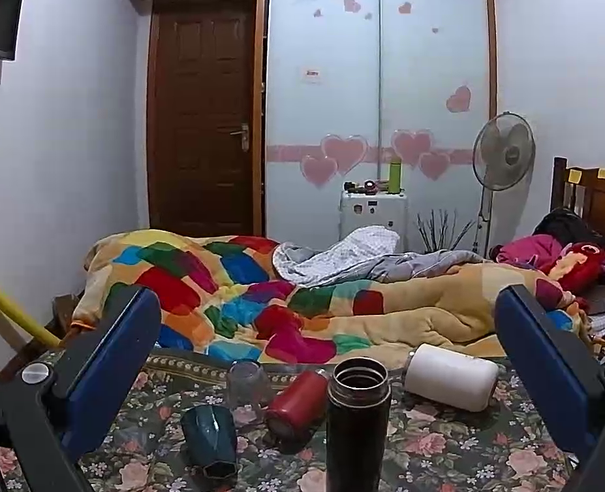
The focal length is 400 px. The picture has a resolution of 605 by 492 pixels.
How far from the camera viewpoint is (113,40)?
2202 millimetres

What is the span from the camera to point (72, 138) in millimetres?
1871

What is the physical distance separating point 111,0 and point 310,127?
1.59 meters

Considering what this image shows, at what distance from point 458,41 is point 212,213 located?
2159 millimetres

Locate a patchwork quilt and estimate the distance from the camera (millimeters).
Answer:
[275,296], 1122 millimeters

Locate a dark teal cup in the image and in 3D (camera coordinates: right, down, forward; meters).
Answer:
(210,436), at (-0.116, 0.242, 0.455)

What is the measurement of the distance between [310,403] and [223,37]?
9.254ft

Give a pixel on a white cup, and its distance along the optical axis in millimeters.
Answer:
[451,377], 537 millimeters

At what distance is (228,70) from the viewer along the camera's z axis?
273.4 cm

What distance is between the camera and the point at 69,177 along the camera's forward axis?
186.9 cm

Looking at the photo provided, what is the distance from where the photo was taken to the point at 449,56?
86.65 inches

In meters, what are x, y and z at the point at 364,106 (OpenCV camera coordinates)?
(0.372, -0.831, 2.293)

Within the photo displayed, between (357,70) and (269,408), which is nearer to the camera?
(269,408)

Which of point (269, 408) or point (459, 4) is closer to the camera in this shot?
point (269, 408)

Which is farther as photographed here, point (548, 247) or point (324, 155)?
point (324, 155)

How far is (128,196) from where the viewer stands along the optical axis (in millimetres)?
2786

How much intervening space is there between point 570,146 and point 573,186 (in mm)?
219

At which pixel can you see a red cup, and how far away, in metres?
(296, 404), 0.525 metres

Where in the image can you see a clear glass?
(246, 384)

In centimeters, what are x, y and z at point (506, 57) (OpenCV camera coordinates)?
(128.0, -113.7, 207.6)

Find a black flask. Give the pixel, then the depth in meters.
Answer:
(354, 433), 0.355 meters

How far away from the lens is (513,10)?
6.132 ft

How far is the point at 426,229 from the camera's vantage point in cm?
246.1
